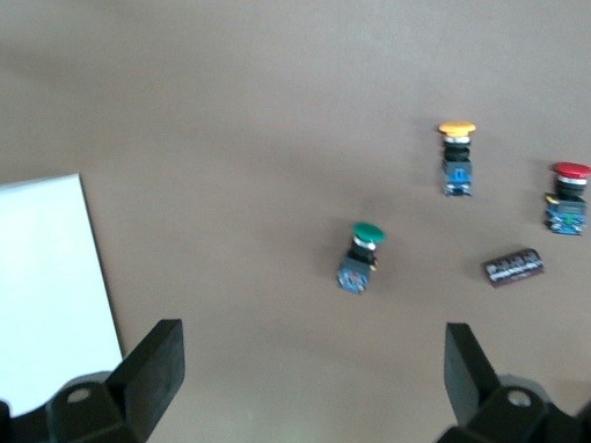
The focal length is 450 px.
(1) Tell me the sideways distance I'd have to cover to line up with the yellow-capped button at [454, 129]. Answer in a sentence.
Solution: The left/right displacement of the yellow-capped button at [454, 129] relative to the tool tip is 5.1 inches to the right.
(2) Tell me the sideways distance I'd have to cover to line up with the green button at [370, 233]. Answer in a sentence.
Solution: The left/right displacement of the green button at [370, 233] relative to the tool tip is 1.6 inches to the right.
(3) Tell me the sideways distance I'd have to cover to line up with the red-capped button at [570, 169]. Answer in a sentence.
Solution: The left/right displacement of the red-capped button at [570, 169] relative to the tool tip is 10.3 inches to the right.
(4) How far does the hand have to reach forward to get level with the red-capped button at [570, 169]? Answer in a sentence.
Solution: Only counting the approach direction, the red-capped button at [570, 169] is forward of the fingertip plane by 13.1 inches.
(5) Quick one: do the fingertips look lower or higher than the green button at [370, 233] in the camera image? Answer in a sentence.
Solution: The fingertips are lower in the camera image.
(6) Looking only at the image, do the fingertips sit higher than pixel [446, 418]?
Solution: Yes.
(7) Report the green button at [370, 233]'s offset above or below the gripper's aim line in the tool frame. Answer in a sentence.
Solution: For the arm to point straight at the green button at [370, 233], its up/down shift in the end effector's frame is 2.1 inches down.
